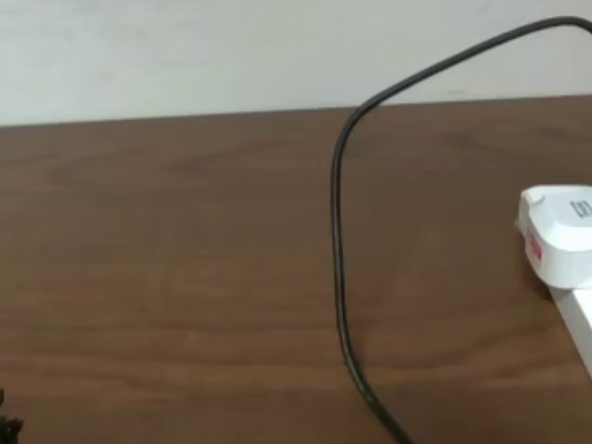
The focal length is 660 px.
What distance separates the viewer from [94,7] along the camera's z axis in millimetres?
577

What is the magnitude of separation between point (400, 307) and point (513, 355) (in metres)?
0.068

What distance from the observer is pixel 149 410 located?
32.6 cm

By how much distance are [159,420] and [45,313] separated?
0.120 m

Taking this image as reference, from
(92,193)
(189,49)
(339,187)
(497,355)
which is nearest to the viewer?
(497,355)

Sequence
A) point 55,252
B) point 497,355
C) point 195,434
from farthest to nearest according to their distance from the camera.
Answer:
point 55,252 > point 497,355 > point 195,434

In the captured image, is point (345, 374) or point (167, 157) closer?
point (345, 374)

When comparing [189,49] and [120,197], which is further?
[189,49]

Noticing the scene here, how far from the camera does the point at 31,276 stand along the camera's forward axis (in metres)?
0.430

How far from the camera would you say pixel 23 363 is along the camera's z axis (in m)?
0.362

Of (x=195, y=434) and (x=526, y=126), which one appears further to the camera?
(x=526, y=126)

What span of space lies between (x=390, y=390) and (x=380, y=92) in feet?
1.171

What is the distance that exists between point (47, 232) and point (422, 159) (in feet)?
0.947

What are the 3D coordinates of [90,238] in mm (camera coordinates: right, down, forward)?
(-143, 11, 463)

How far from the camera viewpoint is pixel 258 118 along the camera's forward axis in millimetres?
616

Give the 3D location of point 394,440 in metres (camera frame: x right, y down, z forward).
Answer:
(0.044, 0.098, 0.297)

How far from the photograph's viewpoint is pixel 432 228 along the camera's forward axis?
0.439 meters

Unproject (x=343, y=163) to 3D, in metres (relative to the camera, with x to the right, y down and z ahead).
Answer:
(0.038, -0.047, 0.528)

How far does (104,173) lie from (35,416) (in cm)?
25.9

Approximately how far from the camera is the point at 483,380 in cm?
32.3

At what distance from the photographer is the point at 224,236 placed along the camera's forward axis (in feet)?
1.480

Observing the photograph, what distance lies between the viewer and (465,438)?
29.5cm

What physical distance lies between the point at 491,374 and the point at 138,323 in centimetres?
19.6
